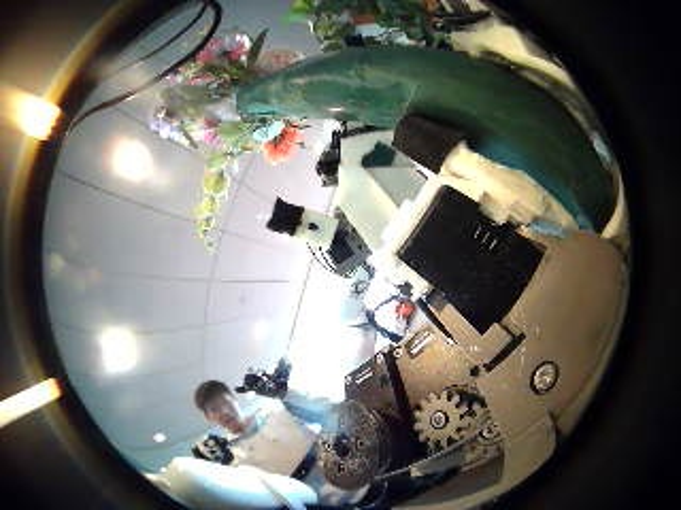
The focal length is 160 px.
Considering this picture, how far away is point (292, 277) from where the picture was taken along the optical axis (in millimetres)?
2846

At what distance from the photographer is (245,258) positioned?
1.842 metres

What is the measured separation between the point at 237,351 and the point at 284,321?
3.530 feet

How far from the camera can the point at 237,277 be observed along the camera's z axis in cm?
175.7

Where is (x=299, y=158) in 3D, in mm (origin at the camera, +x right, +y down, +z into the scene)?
(-585, -1486, 2312)

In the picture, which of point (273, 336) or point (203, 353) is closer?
point (203, 353)

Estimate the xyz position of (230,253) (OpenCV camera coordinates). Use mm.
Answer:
(-1195, 32, 1632)

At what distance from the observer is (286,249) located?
100.09 inches

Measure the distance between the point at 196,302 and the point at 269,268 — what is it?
3.690 feet

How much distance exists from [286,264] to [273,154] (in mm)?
2581

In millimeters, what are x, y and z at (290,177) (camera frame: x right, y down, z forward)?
(-684, -1118, 2252)

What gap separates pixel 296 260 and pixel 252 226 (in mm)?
1175

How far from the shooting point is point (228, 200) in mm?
1487

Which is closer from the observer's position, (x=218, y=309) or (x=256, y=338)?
(x=218, y=309)

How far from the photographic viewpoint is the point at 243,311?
1920mm

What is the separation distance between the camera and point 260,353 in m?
2.322

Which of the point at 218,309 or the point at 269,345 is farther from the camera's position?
the point at 269,345

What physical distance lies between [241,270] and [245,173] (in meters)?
1.174

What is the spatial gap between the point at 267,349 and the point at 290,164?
3.137 m

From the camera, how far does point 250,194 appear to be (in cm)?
171.3

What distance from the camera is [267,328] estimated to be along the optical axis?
241.1cm
